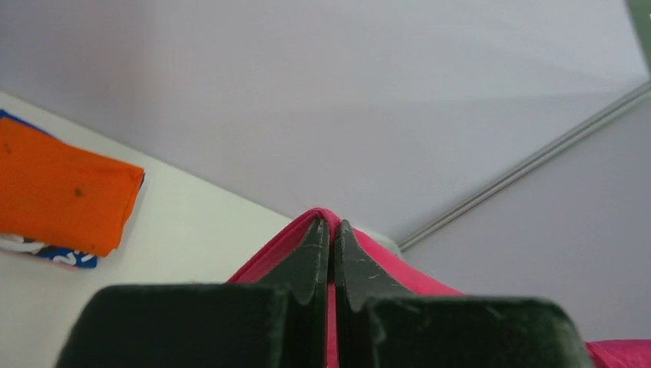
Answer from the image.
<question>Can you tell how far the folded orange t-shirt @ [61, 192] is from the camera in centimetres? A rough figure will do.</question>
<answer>53</answer>
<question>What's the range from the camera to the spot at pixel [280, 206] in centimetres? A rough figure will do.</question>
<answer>98</answer>
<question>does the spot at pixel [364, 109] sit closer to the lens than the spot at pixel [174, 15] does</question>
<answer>No</answer>
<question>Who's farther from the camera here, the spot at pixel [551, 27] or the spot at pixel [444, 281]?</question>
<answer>spot at pixel [444, 281]</answer>
